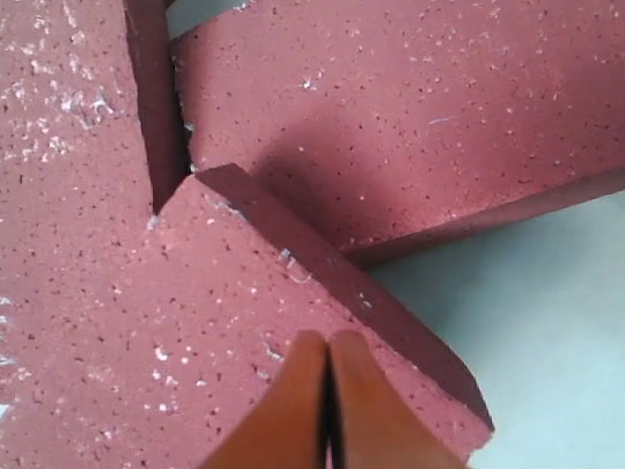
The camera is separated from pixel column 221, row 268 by 17.1 cm.
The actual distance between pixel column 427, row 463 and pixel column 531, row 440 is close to 21.3 cm.
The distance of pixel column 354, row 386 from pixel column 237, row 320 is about 8.4 cm.
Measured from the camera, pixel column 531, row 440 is 25.6 cm away.
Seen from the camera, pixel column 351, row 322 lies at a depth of 16.2 cm.
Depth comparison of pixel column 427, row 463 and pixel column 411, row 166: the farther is pixel column 411, row 166.
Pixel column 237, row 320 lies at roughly 17.0 cm from the camera.
